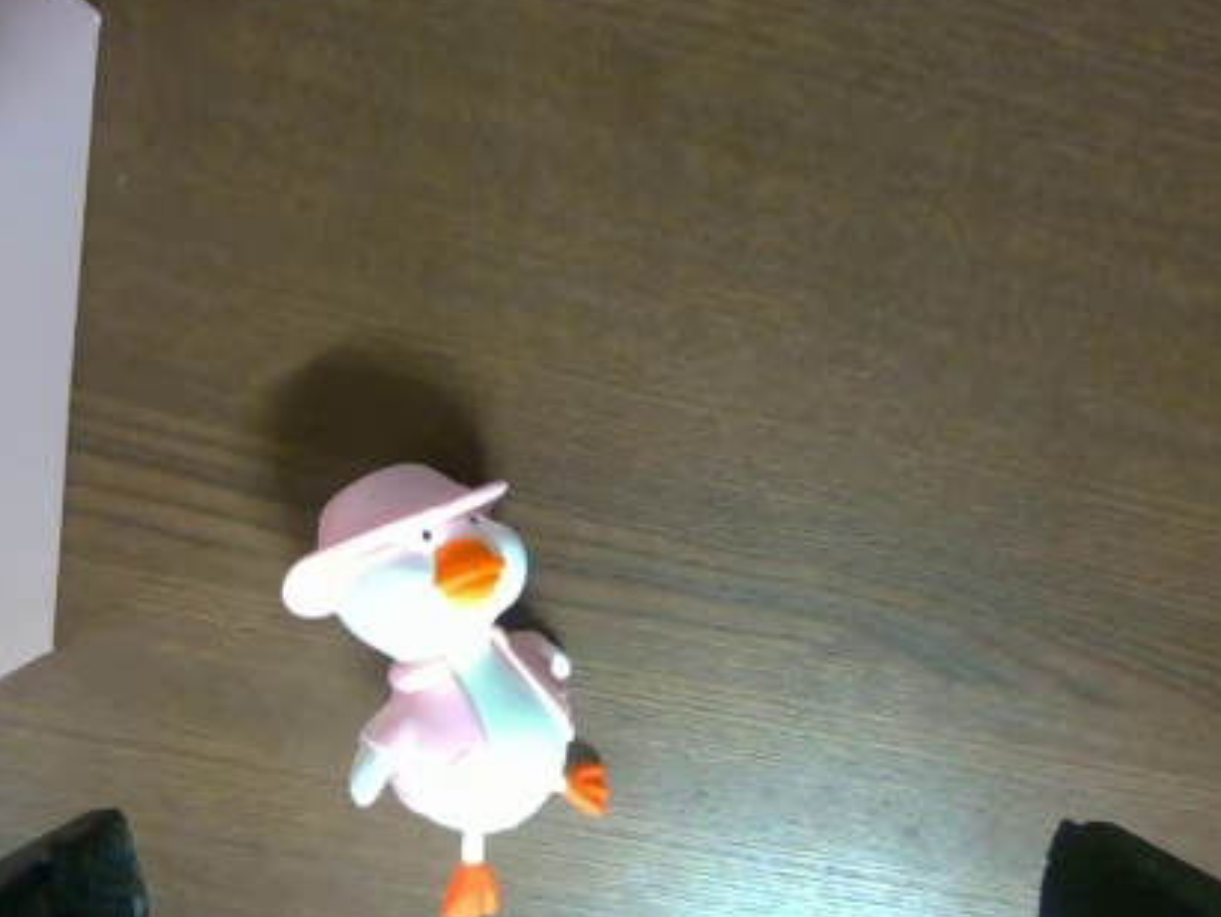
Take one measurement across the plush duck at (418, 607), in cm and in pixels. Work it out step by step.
Real span: about 10.4 cm
Opposite edges: (373, 476), (496, 833)
Apparent span = sqrt((496 - 373)^2 + (833 - 476)^2) = 378 px
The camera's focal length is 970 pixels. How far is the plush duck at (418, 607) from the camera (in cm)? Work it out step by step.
Distance from the camera = focal length * real span / apparent span = 970 * 10.4 / 378 = 26.7 cm
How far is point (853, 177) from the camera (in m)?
0.295
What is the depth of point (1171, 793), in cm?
33.0
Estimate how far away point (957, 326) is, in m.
0.303
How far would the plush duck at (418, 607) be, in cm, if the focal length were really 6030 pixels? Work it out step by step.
Distance from the camera = focal length * real span / apparent span = 6030 * 10.4 / 378 = 165.9 cm
